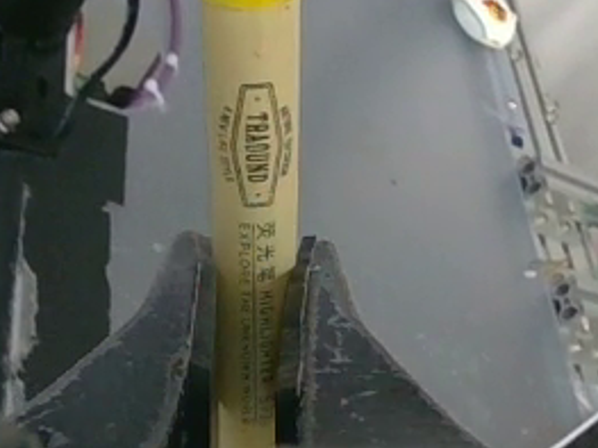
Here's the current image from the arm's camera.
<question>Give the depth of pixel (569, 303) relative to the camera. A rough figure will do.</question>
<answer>About 79 centimetres.</answer>
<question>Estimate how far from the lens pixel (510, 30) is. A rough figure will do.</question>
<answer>About 94 centimetres.</answer>
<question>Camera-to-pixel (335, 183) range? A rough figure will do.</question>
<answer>About 70 centimetres.</answer>
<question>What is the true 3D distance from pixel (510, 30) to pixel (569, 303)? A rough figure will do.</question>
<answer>About 29 centimetres.</answer>
